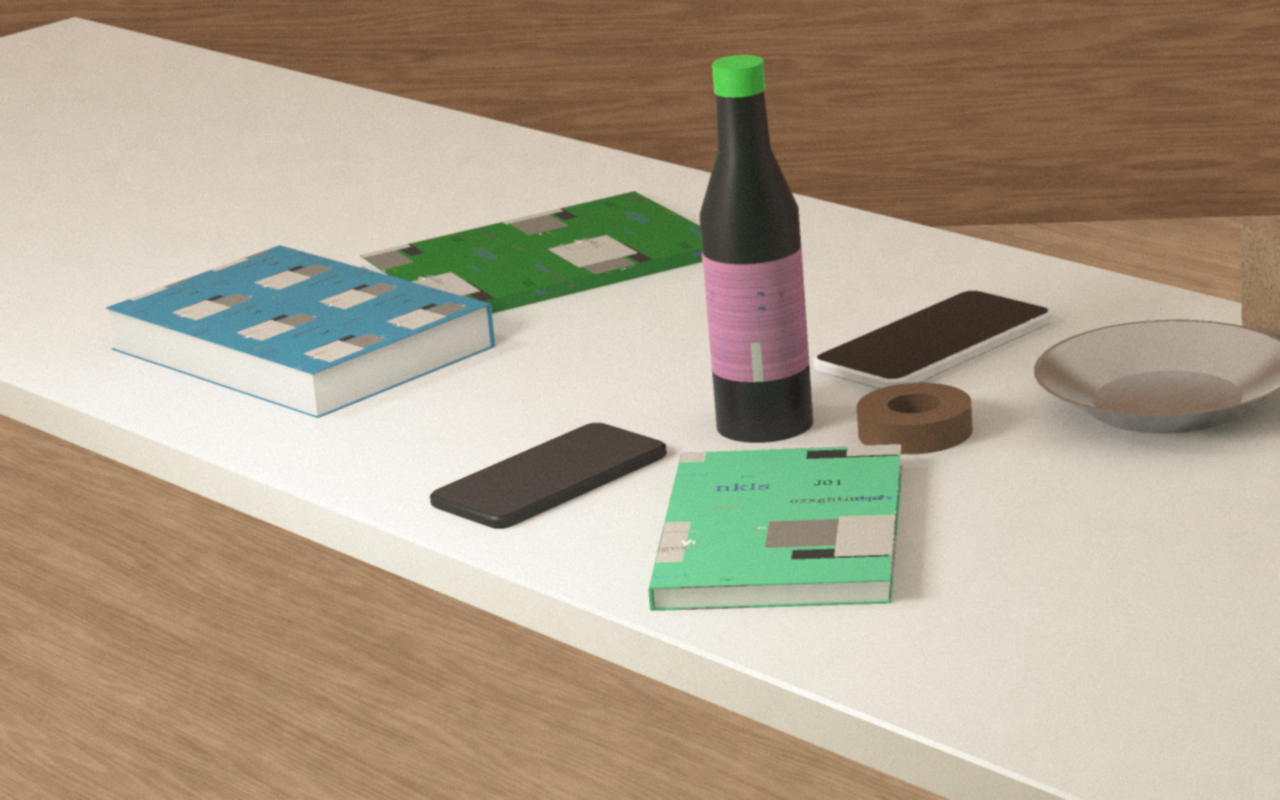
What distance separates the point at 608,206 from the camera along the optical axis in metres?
2.481

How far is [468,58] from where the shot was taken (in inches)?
194.19

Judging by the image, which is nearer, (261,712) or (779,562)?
(779,562)

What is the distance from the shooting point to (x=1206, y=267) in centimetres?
466.9

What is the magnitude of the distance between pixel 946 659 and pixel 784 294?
1.122ft

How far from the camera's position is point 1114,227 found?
4.858 meters

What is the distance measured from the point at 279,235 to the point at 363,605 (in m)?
1.383

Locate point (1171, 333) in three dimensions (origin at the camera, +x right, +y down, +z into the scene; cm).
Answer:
(33.2, -4.2, 211.7)

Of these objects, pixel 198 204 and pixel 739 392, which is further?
pixel 198 204

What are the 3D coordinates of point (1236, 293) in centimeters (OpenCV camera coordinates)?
(80.4, -14.4, 456.3)

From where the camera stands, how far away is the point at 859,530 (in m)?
1.886

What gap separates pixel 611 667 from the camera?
143.52 inches

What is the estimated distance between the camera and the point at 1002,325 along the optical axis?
218.7cm

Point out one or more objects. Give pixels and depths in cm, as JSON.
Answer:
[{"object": "book", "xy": [301, 329], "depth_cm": 222.4}, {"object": "plate", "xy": [1163, 373], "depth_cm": 209.6}]

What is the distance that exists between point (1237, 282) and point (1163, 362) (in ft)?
8.360

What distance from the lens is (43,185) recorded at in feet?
8.808

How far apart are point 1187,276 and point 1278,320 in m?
2.566

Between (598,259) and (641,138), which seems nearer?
(598,259)
